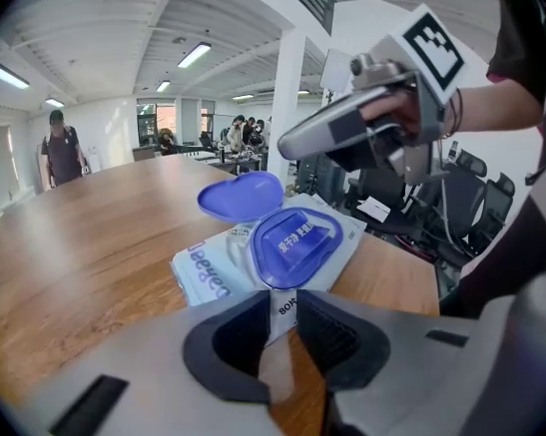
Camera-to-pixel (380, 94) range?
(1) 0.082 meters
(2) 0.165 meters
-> 1
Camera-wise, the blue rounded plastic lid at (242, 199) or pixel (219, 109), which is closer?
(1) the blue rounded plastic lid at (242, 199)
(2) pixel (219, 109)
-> 1
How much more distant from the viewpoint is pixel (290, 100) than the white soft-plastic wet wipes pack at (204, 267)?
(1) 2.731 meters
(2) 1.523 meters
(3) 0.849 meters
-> 2
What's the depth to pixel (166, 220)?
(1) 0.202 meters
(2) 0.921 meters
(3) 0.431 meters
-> 1
